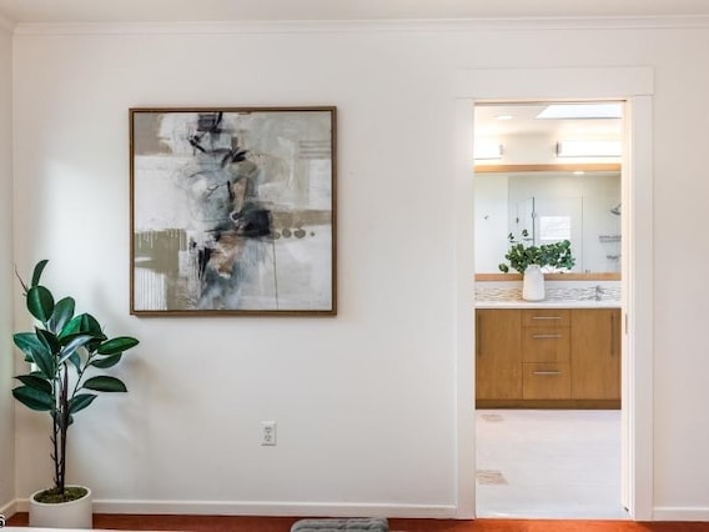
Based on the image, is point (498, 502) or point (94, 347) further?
point (498, 502)

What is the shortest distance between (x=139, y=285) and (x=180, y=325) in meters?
0.28

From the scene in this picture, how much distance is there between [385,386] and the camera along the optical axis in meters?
3.13

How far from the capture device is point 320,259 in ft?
10.2

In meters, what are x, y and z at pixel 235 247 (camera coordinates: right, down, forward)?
(-0.59, -0.09, 3.10)

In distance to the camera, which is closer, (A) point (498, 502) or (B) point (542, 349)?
(A) point (498, 502)

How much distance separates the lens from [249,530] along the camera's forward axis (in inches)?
117

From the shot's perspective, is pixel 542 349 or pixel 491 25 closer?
pixel 491 25

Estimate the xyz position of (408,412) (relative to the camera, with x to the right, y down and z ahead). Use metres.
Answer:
(0.27, 0.73, 3.13)

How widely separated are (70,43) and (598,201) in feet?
15.1

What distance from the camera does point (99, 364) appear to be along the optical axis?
289 centimetres

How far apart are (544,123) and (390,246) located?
2.78 metres

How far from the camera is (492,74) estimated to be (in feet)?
10.1

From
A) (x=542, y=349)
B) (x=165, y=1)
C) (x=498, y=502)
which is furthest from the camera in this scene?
(x=542, y=349)

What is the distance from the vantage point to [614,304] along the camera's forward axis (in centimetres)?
523

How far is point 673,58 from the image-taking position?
3081mm

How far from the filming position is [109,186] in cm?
313

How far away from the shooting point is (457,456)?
122 inches

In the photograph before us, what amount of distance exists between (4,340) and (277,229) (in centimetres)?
145

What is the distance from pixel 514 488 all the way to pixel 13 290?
289cm

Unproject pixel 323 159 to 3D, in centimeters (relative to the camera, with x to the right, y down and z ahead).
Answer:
(-15, -53, 311)

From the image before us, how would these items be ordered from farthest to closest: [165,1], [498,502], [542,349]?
1. [542,349]
2. [498,502]
3. [165,1]

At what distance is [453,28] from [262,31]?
0.93 metres
